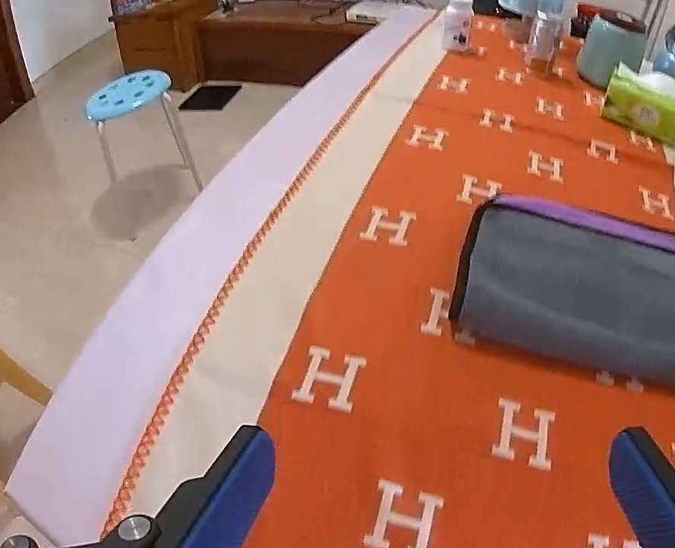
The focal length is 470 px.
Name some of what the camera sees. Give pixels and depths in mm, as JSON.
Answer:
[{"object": "orange H-patterned table runner", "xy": [440, 477], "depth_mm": 291}, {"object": "grey towel", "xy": [601, 297], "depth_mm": 371}, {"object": "blue stool", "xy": [137, 90], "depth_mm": 1381}, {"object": "teal pot", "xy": [617, 48], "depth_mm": 629}, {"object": "jar", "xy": [544, 44], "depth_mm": 674}, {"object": "green tissue box", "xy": [645, 107], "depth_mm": 565}]

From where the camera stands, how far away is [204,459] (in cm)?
31.0

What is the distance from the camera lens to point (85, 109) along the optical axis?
1.351 metres

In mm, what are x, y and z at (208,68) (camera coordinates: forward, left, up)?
(2386, 759, 1128)

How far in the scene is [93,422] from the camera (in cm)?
33.1

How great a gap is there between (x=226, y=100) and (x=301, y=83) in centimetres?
39.0

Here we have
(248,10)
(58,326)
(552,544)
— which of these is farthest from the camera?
(248,10)

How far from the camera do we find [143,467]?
30.6cm

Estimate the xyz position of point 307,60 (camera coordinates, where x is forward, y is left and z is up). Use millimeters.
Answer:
(2157, 183, 1045)

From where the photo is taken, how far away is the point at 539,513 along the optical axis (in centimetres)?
26.5

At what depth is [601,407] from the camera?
0.313 metres

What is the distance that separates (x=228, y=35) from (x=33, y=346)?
1734 mm

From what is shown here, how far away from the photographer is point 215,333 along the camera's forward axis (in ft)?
1.256

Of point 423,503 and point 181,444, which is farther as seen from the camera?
point 181,444

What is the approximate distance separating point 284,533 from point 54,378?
1.306 metres

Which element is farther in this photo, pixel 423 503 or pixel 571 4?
pixel 571 4

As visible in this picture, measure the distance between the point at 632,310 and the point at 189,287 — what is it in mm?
402

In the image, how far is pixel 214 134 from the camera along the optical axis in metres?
2.034
